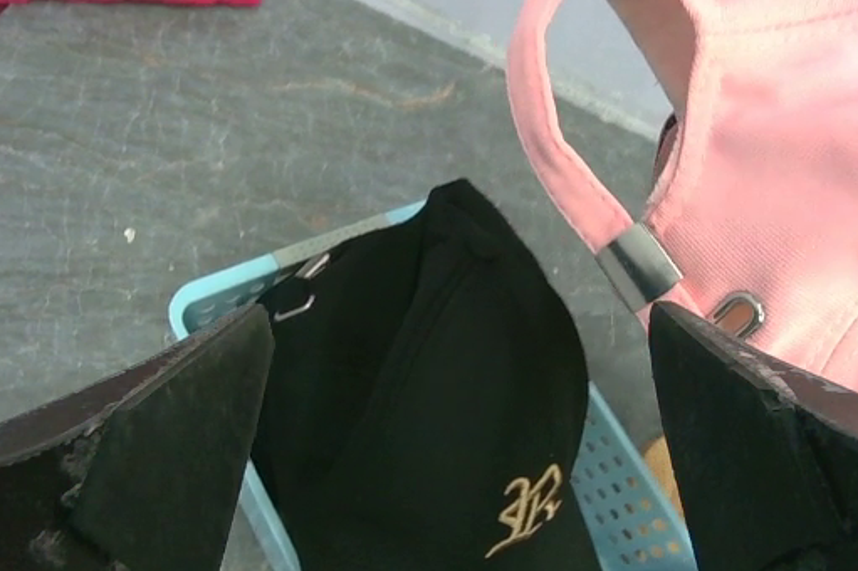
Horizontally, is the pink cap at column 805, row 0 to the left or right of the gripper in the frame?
right
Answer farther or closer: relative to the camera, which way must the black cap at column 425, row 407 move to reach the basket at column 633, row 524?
farther
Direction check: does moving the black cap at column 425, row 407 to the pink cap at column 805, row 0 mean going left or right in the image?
right
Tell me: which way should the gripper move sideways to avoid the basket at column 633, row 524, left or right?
left
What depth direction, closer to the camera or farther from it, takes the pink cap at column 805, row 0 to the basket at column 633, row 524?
farther
